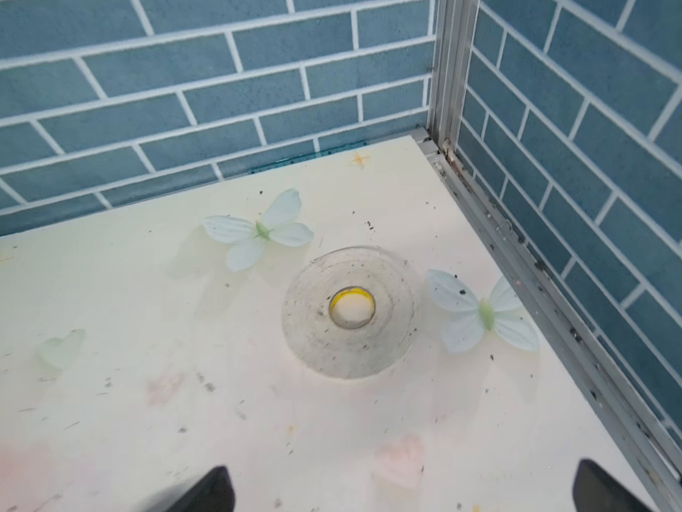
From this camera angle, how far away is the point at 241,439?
0.260 m

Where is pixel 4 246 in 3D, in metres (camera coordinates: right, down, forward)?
(-0.329, -0.007, 0.403)

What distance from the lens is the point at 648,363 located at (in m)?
0.254

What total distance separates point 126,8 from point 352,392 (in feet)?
1.145

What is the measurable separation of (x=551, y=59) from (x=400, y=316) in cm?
26.0

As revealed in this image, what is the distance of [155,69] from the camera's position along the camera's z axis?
366 mm

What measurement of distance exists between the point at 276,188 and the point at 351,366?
0.224 meters

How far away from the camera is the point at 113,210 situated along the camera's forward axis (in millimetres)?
422

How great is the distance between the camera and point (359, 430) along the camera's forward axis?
0.824 feet

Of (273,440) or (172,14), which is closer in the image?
(273,440)

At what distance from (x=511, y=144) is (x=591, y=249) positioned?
148mm

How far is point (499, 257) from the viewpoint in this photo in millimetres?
337

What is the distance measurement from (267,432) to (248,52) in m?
0.325

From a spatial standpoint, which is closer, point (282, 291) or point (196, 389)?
point (196, 389)

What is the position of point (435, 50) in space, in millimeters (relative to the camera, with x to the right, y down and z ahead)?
(109, -215, 392)

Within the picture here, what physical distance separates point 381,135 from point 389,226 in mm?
144

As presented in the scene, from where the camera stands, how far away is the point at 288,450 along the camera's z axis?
251 millimetres

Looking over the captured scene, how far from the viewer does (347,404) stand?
26.4 cm

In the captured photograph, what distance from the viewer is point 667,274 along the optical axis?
227mm

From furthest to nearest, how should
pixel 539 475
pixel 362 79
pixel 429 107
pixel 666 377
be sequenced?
1. pixel 429 107
2. pixel 362 79
3. pixel 666 377
4. pixel 539 475

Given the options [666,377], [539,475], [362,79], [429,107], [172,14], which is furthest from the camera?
[429,107]

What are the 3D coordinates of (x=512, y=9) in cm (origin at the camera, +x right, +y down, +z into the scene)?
(17.0, -22.5, 33.1)

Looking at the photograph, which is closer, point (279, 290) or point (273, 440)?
point (273, 440)
